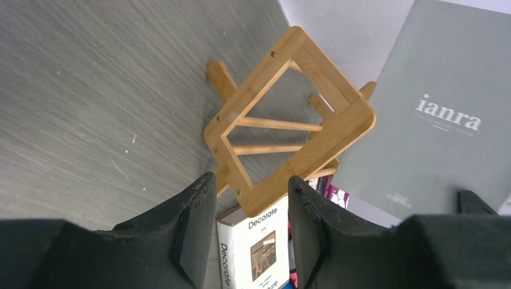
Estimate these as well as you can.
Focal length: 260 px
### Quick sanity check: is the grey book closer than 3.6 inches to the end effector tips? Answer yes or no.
No.

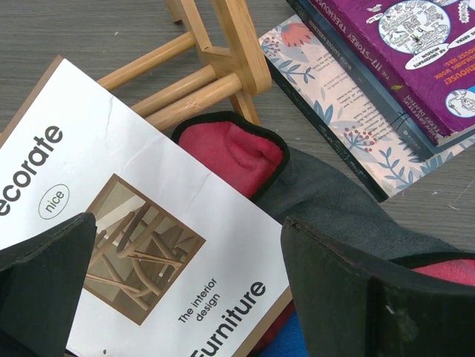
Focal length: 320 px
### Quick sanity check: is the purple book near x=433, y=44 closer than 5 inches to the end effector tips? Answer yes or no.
No.

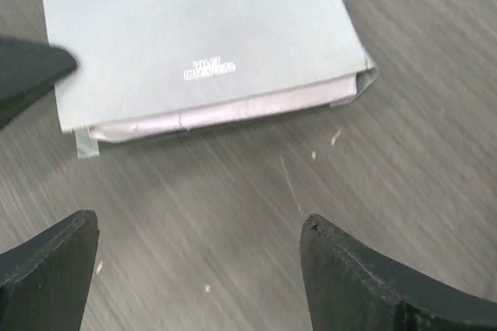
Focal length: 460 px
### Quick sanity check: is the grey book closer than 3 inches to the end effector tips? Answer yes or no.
No.

